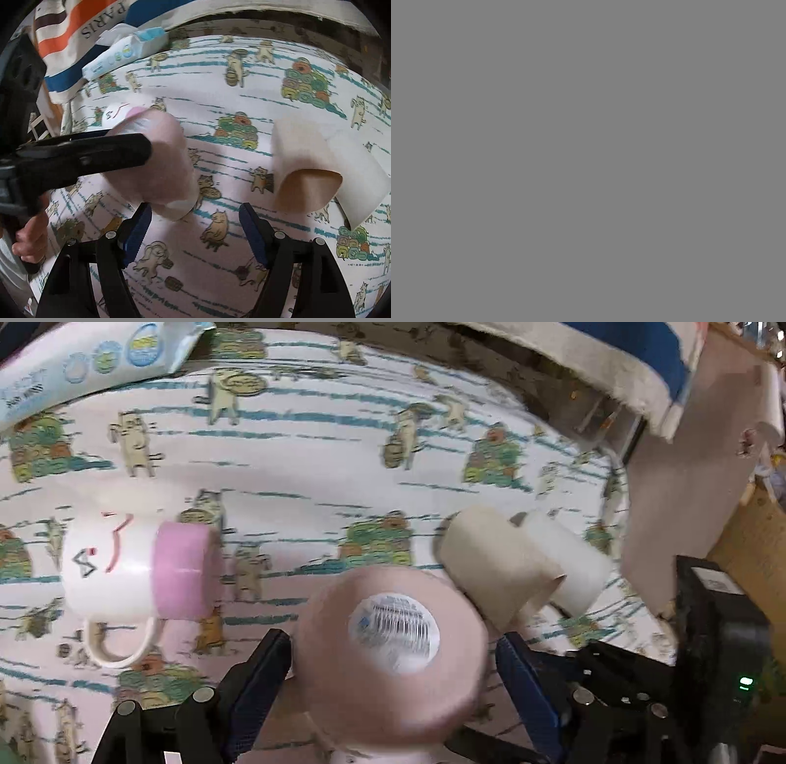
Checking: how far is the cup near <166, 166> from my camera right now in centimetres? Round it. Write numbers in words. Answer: Ten centimetres.
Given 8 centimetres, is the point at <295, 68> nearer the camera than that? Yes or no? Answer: No.
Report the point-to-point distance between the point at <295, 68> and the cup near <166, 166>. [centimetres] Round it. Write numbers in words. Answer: Nineteen centimetres.
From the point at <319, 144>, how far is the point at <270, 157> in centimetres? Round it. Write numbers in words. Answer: Nine centimetres.
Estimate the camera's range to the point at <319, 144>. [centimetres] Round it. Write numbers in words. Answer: Eleven centimetres.
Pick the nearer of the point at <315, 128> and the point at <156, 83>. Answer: The point at <315, 128>.
